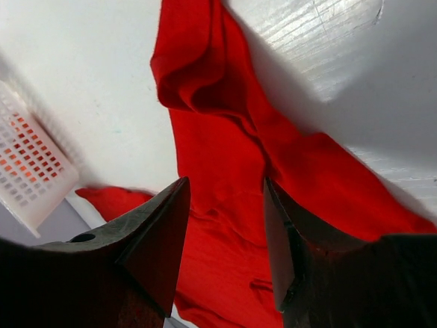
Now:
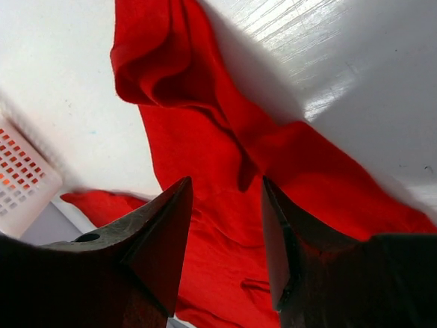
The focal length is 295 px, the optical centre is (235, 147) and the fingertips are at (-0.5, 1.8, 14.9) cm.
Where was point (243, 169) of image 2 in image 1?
[265, 173]
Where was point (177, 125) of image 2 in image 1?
[205, 129]
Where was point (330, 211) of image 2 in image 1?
[344, 217]
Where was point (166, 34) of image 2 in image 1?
[204, 49]
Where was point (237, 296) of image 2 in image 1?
[244, 296]
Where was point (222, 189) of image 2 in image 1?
[243, 191]
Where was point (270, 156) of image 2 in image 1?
[292, 163]
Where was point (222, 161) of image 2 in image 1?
[246, 164]
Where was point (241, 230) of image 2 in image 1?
[257, 230]
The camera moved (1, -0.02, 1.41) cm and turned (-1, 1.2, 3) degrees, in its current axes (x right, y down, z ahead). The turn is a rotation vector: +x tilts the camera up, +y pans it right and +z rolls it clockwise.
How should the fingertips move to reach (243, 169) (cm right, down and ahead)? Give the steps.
Match in image 1: (265, 173)
Lens distortion: small
With the camera's turn undone = (265, 173) rotated by (1, -1.2, -3) degrees = (260, 166)
Parallax in x = 260 - 243 = 17 px
Pixels from centre = 260 - 235 = 25 px
Depth = (focal length * move right - pixels from centre * move ahead) / parallax = (295 * 1 - 25 * 1.41) / 17 = (295 - 35.25) / 17 = 259.75 / 17 = 15.3 cm
Right of the camera = (x - centre x) * depth / focal length = (243 - 235) * 15.3 / 295 = 0.4 cm
Down from the camera = (y - centre y) * depth / focal length = (169 - 147) * 15.3 / 295 = 1.1 cm
From the fingertips = (right, down, depth) - fingertips = (0.4, 1.1, 15.3) - (-0.5, 1.8, 14.9) = (0.9, -0.7, 0.4) cm
Would closing now pinch that exact spot? maybe
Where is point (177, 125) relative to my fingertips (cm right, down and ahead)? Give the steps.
Match in image 1: (205, 129)
Lens distortion: small
With the camera's turn undone = (205, 129) rotated by (1, -1.2, -3) degrees = (198, 126)
Parallax in x = 198 - 177 = 21 px
Pixels from centre = 198 - 235 = -37 px
Depth = (focal length * move right - pixels from centre * move ahead) / parallax = (295 * 1 - (-37) * 1.41) / 21 = (295 - (-52.17)) / 21 = 347.17 / 21 = 16.5 cm
Right of the camera = (x - centre x) * depth / focal length = (177 - 235) * 16.5 / 295 = -3.2 cm
Down from the camera = (y - centre y) * depth / focal length = (125 - 147) * 16.5 / 295 = -1.2 cm
From the fingertips = (right, down, depth) - fingertips = (-3.2, -1.2, 16.5) - (-0.5, 1.8, 14.9) = (-2.7, -3.0, 1.6) cm
Would closing now pinch that exact spot? no
